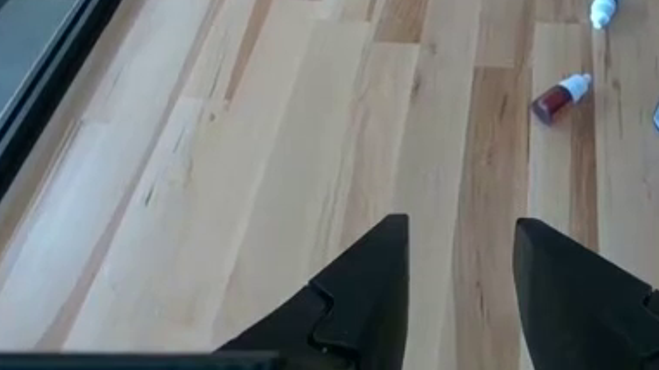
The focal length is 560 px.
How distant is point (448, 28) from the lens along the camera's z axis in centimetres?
42.5

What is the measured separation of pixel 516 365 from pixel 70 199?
0.31 meters

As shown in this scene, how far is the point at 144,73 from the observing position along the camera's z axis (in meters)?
0.47

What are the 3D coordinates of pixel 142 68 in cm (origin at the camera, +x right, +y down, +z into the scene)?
(-14.6, -9.4, 47.0)

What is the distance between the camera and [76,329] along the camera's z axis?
1.200 ft

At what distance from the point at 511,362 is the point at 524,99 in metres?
0.18

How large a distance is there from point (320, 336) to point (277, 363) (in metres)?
0.03

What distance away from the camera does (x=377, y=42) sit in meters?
0.43

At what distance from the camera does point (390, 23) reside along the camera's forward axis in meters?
0.44

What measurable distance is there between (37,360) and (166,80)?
442mm

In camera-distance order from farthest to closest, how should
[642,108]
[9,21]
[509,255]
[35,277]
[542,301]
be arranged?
[9,21] > [35,277] > [642,108] > [509,255] > [542,301]

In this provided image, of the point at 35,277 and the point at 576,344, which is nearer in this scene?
the point at 576,344

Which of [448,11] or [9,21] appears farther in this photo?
[9,21]

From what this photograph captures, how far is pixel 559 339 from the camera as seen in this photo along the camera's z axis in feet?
0.26

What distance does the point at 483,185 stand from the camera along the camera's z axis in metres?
0.35

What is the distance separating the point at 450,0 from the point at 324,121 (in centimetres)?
14.9

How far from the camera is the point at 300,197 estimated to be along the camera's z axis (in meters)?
0.38

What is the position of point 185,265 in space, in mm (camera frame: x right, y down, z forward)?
(-87, 50, 372)

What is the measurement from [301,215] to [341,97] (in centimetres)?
9.7

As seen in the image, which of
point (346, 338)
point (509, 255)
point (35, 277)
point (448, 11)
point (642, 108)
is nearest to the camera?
point (346, 338)

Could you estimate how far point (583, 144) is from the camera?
1.151ft

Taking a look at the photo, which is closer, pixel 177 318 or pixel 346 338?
pixel 346 338

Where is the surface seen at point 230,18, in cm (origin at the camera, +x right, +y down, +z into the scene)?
(-8.1, -14.0, 48.0)
